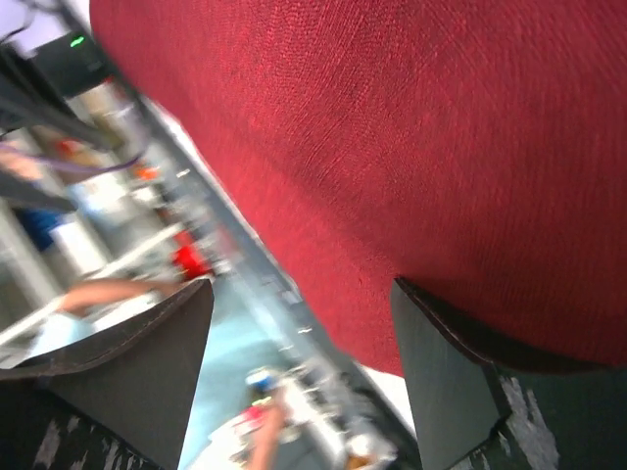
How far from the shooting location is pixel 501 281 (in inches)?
3.99

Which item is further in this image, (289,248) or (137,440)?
(289,248)

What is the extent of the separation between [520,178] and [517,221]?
0.012 m

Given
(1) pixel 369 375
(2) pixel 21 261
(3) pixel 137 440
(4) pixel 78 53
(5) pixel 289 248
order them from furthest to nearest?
(2) pixel 21 261
(4) pixel 78 53
(1) pixel 369 375
(5) pixel 289 248
(3) pixel 137 440

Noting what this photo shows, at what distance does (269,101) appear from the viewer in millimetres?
139

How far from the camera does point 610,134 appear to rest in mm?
59

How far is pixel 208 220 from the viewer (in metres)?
0.602

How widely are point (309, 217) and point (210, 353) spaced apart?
95.8cm

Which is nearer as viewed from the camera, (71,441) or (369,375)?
(71,441)

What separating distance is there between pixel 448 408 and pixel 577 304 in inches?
1.48

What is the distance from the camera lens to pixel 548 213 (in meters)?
0.077

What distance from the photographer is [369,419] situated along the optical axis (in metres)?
0.394

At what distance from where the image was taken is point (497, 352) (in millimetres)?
77

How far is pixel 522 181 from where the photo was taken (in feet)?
0.254

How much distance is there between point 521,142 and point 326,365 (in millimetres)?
445

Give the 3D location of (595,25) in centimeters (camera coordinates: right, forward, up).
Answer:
(3.8, 5.2, 2.9)

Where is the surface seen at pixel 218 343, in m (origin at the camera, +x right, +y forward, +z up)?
(-0.263, 1.039, -0.287)
